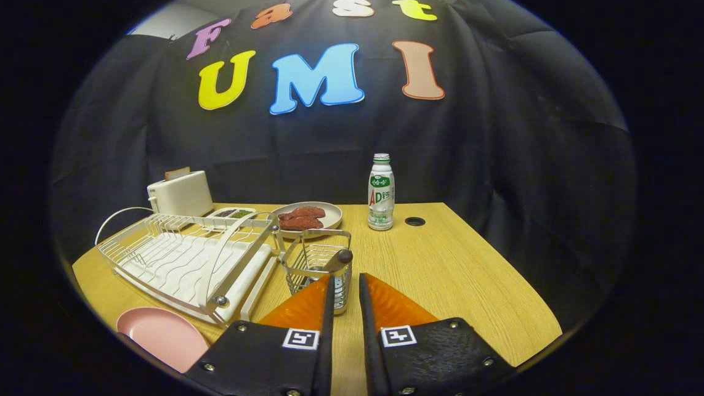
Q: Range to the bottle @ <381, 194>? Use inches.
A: 17.8 in.
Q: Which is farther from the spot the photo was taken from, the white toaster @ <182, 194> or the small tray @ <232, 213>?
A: The small tray.
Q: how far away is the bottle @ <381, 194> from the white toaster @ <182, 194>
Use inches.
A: 22.6 in.
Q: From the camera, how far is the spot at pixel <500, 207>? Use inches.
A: 25.7 in.
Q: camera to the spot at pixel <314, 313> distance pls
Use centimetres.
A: 9.0 cm.
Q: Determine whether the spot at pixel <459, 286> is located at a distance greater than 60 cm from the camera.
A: No.
